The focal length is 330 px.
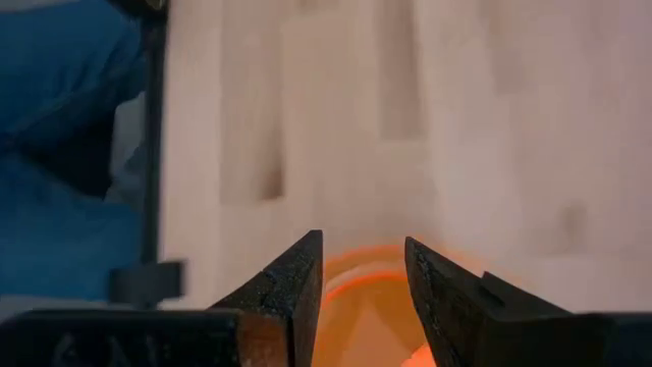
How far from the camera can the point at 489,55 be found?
207 millimetres

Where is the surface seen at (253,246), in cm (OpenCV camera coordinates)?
(-4.8, 4.0, 21.7)

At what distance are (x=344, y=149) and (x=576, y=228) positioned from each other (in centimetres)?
13.9

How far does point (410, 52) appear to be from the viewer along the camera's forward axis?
217 millimetres

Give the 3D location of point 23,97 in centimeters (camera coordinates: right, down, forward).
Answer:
(-46.8, -13.6, 50.8)

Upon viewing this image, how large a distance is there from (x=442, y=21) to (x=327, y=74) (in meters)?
0.083

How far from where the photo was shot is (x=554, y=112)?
0.194 meters

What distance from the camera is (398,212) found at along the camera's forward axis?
20.2 cm

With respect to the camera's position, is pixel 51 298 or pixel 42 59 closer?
pixel 51 298

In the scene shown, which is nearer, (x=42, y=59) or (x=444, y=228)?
(x=444, y=228)

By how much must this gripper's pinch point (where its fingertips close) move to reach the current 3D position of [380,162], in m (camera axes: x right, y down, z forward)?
(0.023, -0.033, 0.100)

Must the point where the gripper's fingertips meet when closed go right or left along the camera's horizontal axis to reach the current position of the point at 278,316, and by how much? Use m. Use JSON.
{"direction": "left", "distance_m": 0.019}

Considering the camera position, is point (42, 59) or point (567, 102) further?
point (42, 59)

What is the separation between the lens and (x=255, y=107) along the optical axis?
0.764 feet

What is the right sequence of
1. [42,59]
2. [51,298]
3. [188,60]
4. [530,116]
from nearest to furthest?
[530,116]
[188,60]
[51,298]
[42,59]

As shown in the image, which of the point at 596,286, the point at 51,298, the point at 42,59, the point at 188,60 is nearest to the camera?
the point at 596,286

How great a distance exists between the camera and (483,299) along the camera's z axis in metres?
0.063

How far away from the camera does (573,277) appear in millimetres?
178

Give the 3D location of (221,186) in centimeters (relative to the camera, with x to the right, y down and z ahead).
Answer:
(-7.3, 0.0, 22.8)

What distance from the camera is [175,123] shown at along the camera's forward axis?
0.800 feet

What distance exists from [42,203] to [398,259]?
0.512 metres

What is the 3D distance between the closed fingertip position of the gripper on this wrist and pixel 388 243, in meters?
0.096

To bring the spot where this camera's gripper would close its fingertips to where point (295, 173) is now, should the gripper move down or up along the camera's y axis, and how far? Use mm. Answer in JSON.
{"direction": "up", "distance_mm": 26}

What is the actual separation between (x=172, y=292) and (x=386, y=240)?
14.5cm

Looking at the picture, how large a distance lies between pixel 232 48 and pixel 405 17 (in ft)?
0.412

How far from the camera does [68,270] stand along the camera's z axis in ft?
1.408

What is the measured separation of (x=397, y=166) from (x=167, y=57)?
19.5cm
